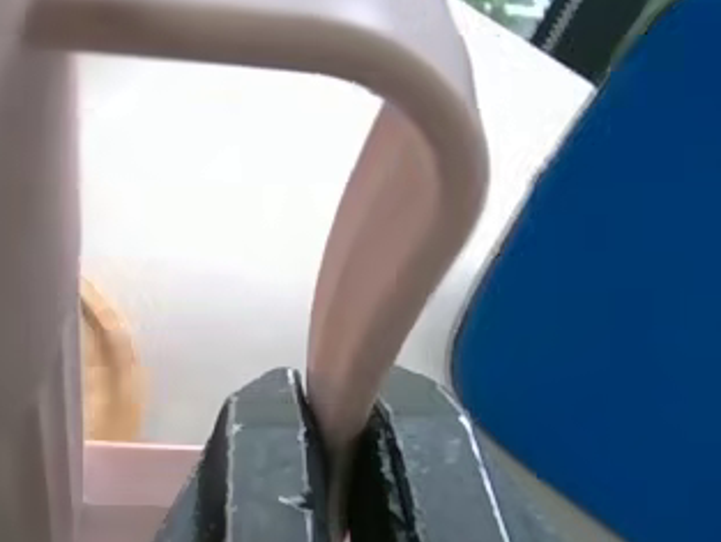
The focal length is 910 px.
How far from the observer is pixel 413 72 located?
64 millimetres

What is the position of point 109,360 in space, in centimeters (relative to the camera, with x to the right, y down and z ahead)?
(-6.6, 2.4, 23.2)

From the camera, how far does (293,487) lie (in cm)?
7.1

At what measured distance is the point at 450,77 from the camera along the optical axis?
0.065 m

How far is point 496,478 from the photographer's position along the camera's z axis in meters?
0.074

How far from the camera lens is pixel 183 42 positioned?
0.062 metres

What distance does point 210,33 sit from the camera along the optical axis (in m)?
0.061

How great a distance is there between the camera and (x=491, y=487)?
0.073m

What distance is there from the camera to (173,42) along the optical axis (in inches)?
2.42

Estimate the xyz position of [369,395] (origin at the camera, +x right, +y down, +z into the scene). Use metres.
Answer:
(0.001, 0.011, 0.079)

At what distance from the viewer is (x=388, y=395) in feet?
0.270
